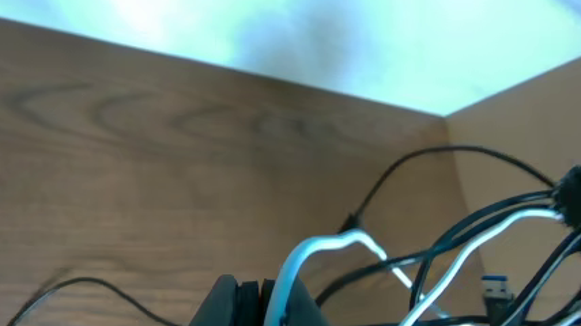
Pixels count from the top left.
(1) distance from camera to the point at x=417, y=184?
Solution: About 910 millimeters.
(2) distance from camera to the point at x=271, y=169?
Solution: About 680 millimeters.
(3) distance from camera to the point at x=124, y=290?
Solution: About 488 millimeters.
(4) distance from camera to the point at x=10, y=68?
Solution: About 475 millimeters.
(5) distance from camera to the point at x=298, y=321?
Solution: About 74 millimeters.
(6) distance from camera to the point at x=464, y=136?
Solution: About 1025 millimeters.
